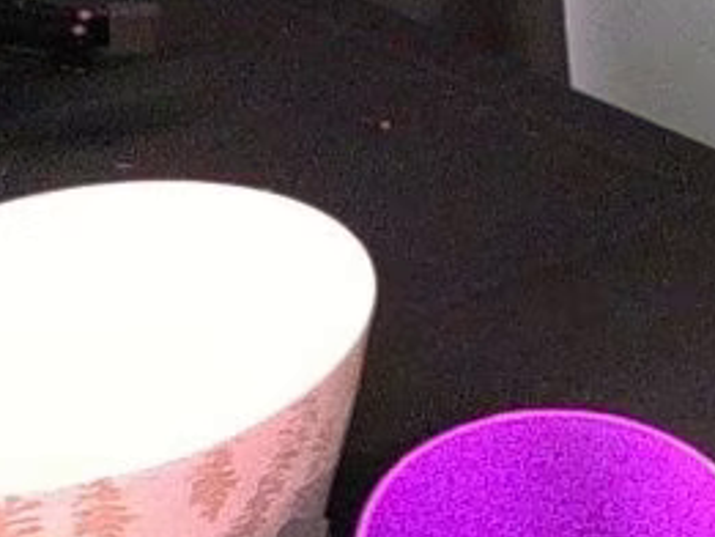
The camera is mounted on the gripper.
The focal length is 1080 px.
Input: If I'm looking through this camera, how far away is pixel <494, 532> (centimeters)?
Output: Roughly 17.1 centimeters.
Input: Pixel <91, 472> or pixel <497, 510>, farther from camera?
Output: Pixel <91, 472>.
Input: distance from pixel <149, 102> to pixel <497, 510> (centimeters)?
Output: Roughly 47.2 centimeters.
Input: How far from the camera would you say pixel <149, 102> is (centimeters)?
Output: Roughly 60.3 centimeters.
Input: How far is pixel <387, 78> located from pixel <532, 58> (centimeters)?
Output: Roughly 34.2 centimeters.
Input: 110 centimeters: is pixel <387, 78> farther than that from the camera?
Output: No.
